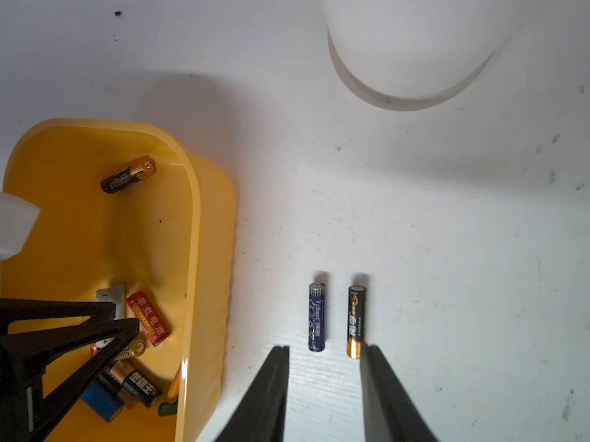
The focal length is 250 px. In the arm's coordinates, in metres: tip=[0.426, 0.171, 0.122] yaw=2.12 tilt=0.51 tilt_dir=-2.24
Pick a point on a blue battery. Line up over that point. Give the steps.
Blue battery: pixel (317, 318)
Going straight down, the gripper lands at: (346, 287)
Error right in the image ≈ -0.022 m
Error up in the image ≈ -0.023 m
Image right, in the arm's axes = (cos(yaw), sin(yaw)) = (cos(2.12), sin(2.12)) = (-0.522, 0.853)
Image up, in the arm's axes = (-sin(yaw), cos(yaw)) = (-0.853, -0.522)
Move = error right * image right + error up * image up = -0.022 * (-0.522, 0.853) + (-0.023) * (-0.853, -0.522) = (0.031, -0.007) m
Target = tip + move = (0.426, 0.171) + (0.031, -0.007) = (0.457, 0.164) m
Distance to move = sqrt(0.031^2 + (-0.007)^2) = 0.032 m
Lined up already (within 0.02 m)? 0.032 >= 0.02, so no
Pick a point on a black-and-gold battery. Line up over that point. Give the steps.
Black-and-gold battery: pixel (355, 321)
Going straight down, the gripper lands at: (346, 287)
Error right in the image ≈ 0.008 m
Error up in the image ≈ -0.022 m
Image right, in the arm's axes = (cos(yaw), sin(yaw)) = (cos(2.12), sin(2.12)) = (-0.522, 0.853)
Image up, in the arm's axes = (-sin(yaw), cos(yaw)) = (-0.853, -0.522)
Move = error right * image right + error up * image up = 0.008 * (-0.522, 0.853) + (-0.022) * (-0.853, -0.522) = (0.015, 0.018) m
Target = tip + move = (0.426, 0.171) + (0.015, 0.018) = (0.441, 0.189) m
Distance to move = sqrt(0.015^2 + 0.018^2) = 0.023 m
Lined up already (within 0.02 m)? 0.023 >= 0.02, so no
